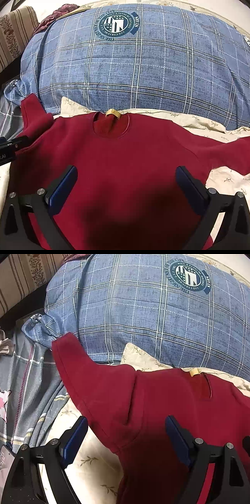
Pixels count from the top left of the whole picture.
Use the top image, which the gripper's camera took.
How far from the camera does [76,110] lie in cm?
33.9

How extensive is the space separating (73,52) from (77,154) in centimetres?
34.6

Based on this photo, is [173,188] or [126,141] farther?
[126,141]

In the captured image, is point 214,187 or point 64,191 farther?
point 214,187

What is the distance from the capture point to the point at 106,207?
12.0 centimetres

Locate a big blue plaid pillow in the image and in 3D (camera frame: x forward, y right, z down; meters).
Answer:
(143, 67), at (0.299, 0.050, -0.159)

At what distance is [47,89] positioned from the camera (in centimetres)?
36.6

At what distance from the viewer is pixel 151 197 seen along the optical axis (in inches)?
5.05

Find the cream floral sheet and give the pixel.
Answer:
(239,184)

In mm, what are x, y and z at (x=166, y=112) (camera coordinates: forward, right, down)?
(311, 113, -36)

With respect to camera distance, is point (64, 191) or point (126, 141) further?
point (126, 141)

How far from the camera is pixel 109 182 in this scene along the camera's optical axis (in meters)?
0.15

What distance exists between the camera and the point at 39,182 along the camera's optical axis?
0.439 feet

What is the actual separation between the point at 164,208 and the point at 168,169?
2.35 inches

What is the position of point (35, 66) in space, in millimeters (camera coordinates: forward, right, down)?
(337, -369, -247)

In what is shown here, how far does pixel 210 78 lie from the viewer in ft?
0.84

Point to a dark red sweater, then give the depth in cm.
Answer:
[127,154], 19.8 cm

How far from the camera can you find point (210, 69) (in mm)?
248

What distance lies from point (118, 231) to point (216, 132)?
1.109 ft

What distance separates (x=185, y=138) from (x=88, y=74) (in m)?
0.32
